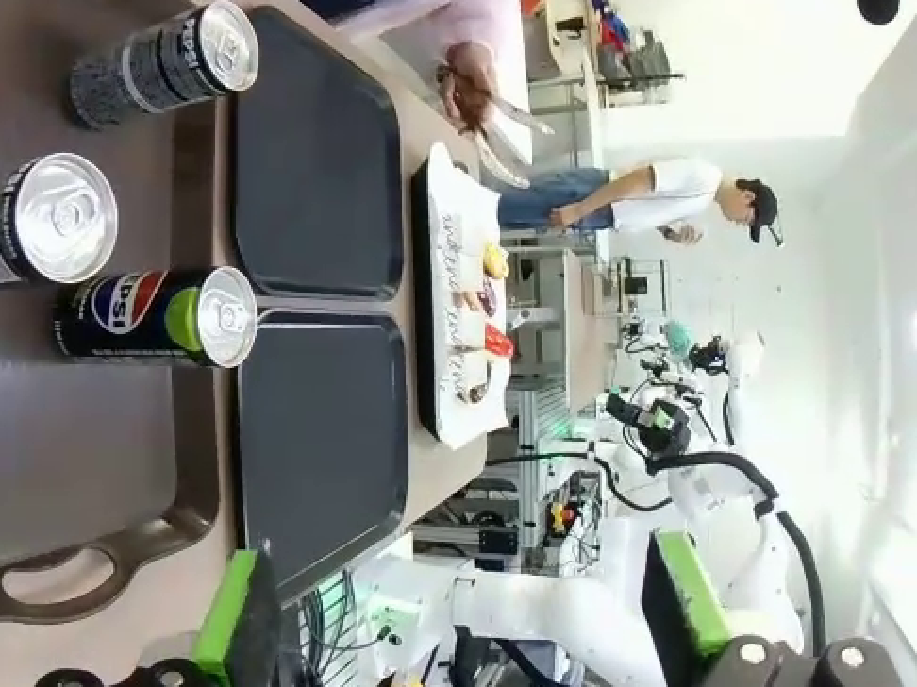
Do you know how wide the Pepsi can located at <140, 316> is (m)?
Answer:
About 0.047m.
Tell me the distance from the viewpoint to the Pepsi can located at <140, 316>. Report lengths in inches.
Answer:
About 12.8in.
